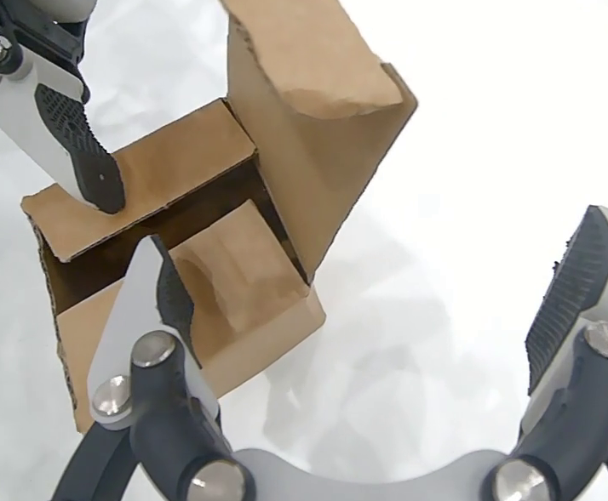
Please determine how far apart the spot at pixel column 134, row 333 and the spot at pixel column 28, row 310 are. Use centimetres. No need to be exact. Answer: 18 cm
Could you estimate how far the spot at pixel column 66, row 349 is from the camera in centimetres? No need to be exact. Answer: 15 cm
depth check: the spot at pixel column 134, row 333 vs the spot at pixel column 28, row 310, which is farther Answer: the spot at pixel column 28, row 310
Please tell me the depth of the spot at pixel column 231, row 384 as seen from the camera. Use centimetres. No need to be exact. Answer: 20 cm
ok so the spot at pixel column 244, row 400 and the spot at pixel column 139, row 418, which one is further away from the camera in this shot Answer: the spot at pixel column 244, row 400
The spot at pixel column 592, row 287 is less than 11 cm from camera, true? Yes or no? Answer: yes
